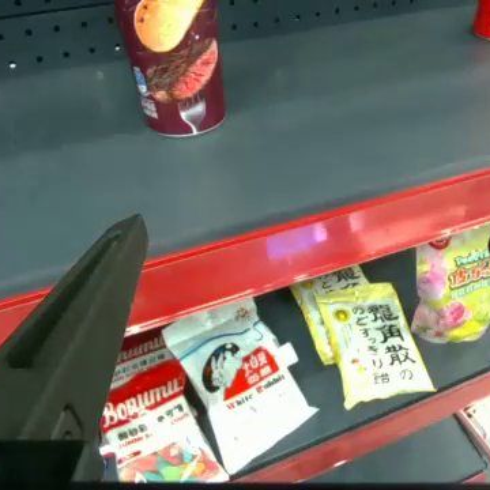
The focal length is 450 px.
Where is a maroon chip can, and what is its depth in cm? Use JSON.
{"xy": [169, 61], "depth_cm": 30.7}
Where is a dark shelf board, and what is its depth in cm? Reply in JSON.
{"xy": [328, 162], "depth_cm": 31.6}
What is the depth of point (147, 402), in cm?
57.9
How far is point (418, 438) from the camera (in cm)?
96.6
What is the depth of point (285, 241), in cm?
27.7
